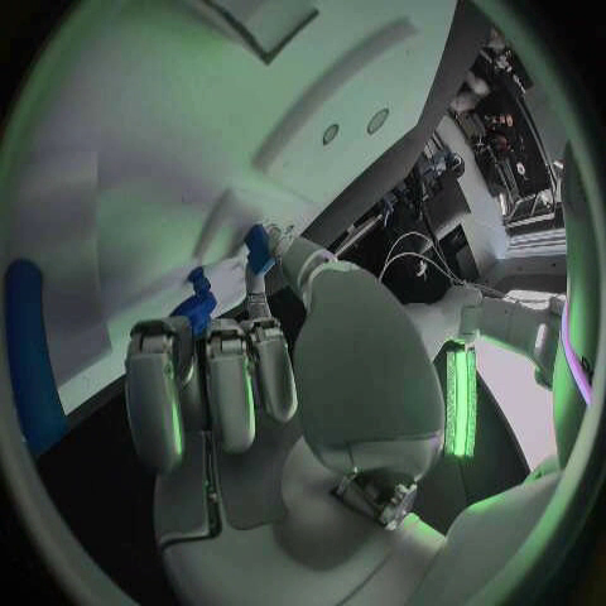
Could you tell me how far apart point 352,147 and point 251,227 really are? Measure in cm. Leave out the unit.

10

Give me the direct distance from point 317,167 to point 344,126. Measure in cm. Leave out the unit.

3

Give me the range from the camera to point 352,147. Measure in cm. Leave out the unit.

11

Judging by depth only, is point 344,126 nearer to the viewer than point 195,263?

yes

How far away from the viewer does point 251,227 sit? Measure in cm. Leave out the unit.

12

How far is point 317,167 from me, looking through this camera? Measure in cm. Leave out the unit.

11

